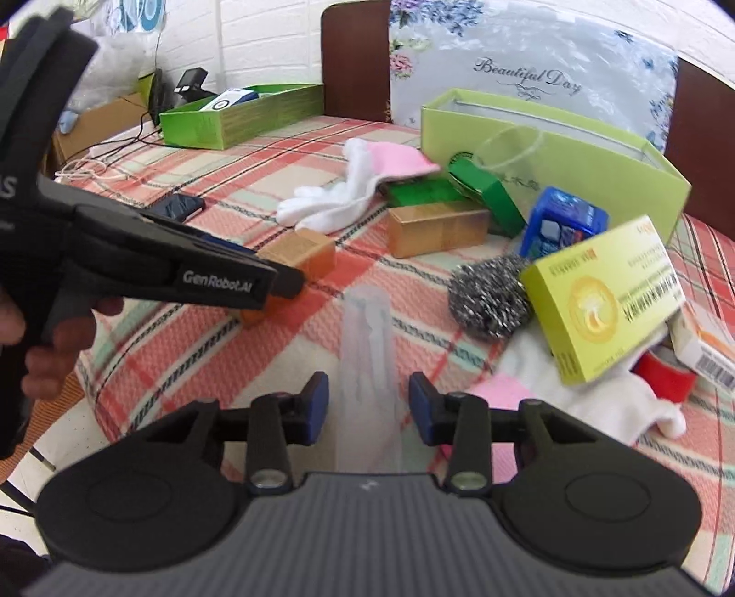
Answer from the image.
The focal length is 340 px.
Which of the point at x=484, y=282 and the point at x=548, y=396 is at the greater distance from the camera?
the point at x=484, y=282
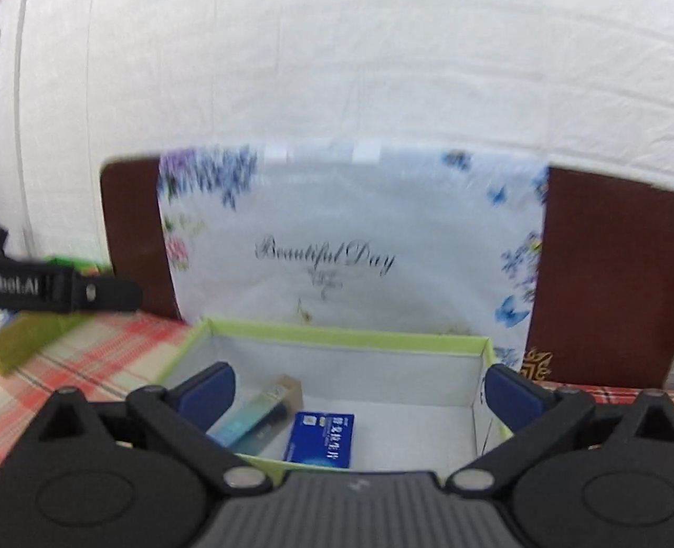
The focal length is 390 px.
Which of the point at x=319, y=341 and the point at x=311, y=221 is at the greater distance from the camera?
the point at x=311, y=221
